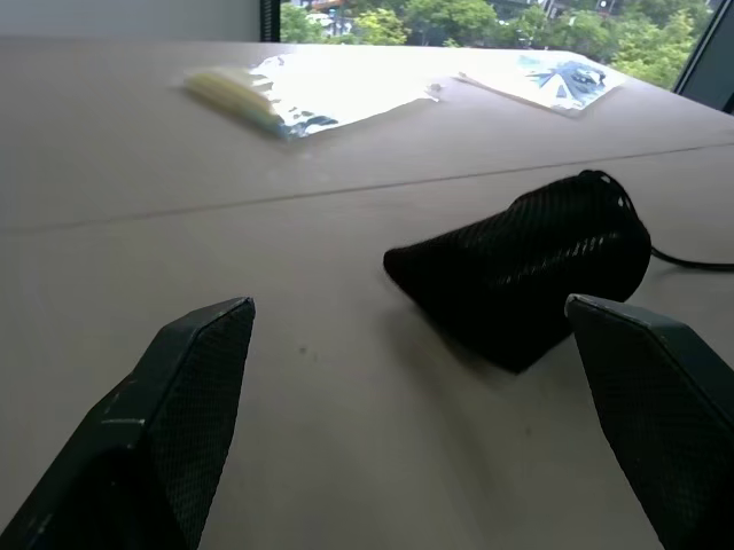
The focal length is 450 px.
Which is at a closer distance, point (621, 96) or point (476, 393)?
point (476, 393)

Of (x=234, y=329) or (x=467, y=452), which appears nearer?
(x=234, y=329)

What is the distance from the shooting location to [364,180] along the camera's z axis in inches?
12.61

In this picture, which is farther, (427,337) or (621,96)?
(621,96)

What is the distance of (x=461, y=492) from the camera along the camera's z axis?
151 mm

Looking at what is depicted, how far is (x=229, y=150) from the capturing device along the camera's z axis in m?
0.322

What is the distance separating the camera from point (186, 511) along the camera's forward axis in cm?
6.5

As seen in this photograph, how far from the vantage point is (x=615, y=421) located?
82 millimetres

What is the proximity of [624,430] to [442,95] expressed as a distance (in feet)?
1.600

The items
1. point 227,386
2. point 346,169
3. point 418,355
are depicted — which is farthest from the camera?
point 346,169

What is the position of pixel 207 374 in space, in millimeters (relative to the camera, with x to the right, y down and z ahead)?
(-26, 16, 74)

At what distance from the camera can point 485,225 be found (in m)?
0.209

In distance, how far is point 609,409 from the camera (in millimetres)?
84

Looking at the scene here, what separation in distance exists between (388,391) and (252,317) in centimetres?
9.4

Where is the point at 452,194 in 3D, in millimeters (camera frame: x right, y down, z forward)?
(61, -60, 325)

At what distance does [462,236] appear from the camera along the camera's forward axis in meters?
0.203

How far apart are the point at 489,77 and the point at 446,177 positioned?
1.051 ft

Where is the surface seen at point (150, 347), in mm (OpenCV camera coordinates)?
(-34, 11, 70)

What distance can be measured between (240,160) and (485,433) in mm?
240

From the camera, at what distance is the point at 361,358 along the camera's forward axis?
0.629 ft

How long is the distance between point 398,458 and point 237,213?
168mm

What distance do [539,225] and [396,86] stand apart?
355mm

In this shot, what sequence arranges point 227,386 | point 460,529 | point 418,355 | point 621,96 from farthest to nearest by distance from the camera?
point 621,96
point 418,355
point 460,529
point 227,386
